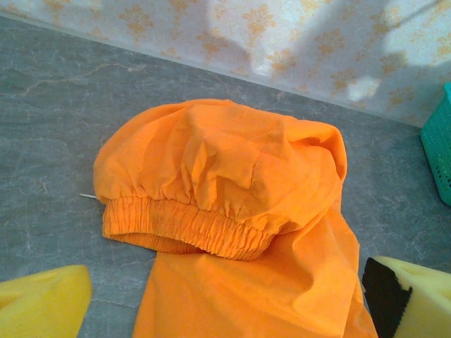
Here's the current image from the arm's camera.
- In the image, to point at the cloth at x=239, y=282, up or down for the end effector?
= down
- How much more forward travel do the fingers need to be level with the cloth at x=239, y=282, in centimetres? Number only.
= 12.2
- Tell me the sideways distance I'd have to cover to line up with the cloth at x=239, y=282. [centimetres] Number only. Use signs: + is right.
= +1.4
